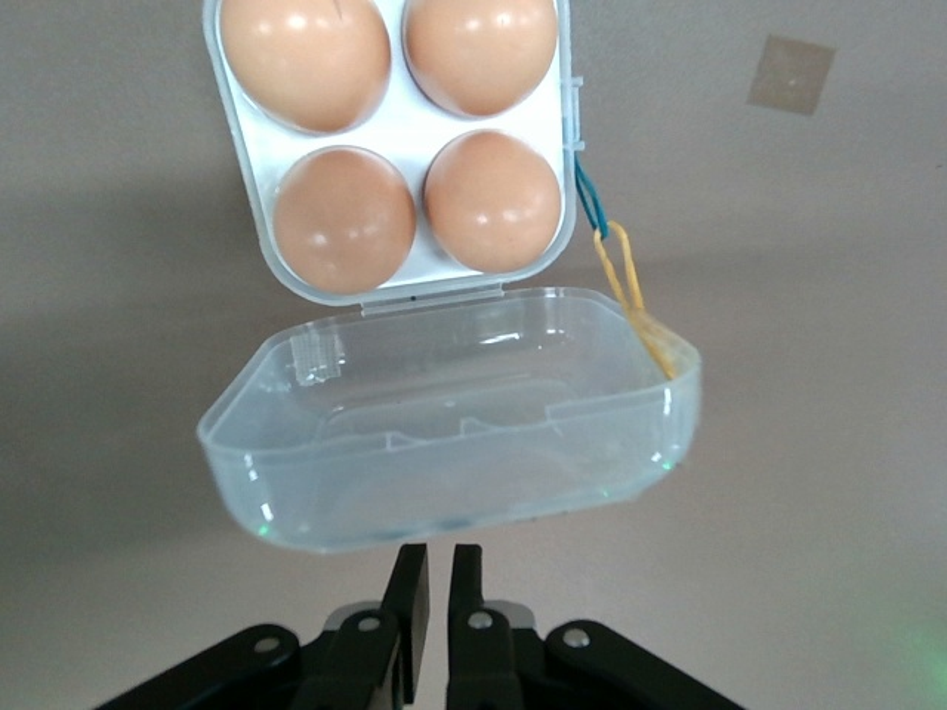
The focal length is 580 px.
To grasp one of the eggs, the gripper must open about 4.2 cm.
The eggs have a depth from the camera of 16.0 cm.
